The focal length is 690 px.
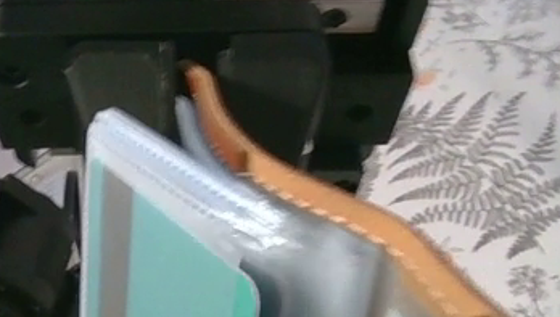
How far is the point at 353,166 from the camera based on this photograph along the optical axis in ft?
0.605

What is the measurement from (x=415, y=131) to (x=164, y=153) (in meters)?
0.389

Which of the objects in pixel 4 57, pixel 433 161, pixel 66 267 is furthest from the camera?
pixel 433 161

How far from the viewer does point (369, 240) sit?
3.15 inches

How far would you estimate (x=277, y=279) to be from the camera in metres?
0.080

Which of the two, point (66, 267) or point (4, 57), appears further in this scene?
point (66, 267)

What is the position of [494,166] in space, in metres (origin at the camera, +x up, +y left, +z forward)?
(-0.006, -0.120, 0.426)

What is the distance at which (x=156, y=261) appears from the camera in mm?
97

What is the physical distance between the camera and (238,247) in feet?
0.270

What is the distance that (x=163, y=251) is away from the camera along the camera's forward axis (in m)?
0.095

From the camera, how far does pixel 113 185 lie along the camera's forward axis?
4.15 inches

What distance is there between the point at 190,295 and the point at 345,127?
0.321 ft

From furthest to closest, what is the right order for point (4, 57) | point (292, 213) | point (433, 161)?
point (433, 161) → point (4, 57) → point (292, 213)

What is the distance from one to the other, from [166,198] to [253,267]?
1.9 cm

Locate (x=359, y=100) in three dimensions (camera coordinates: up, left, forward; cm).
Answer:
(1.3, -1.8, 17.3)

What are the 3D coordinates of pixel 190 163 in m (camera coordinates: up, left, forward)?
(-0.001, 0.013, 0.097)

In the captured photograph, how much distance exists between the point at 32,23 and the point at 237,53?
4.2 centimetres

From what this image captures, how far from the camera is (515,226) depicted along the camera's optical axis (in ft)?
1.285

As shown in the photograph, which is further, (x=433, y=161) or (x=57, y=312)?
(x=433, y=161)

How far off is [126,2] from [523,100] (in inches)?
13.84

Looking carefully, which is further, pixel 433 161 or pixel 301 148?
pixel 433 161

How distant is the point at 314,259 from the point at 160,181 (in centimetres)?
2.8

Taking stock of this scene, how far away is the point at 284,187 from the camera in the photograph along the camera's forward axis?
0.093m
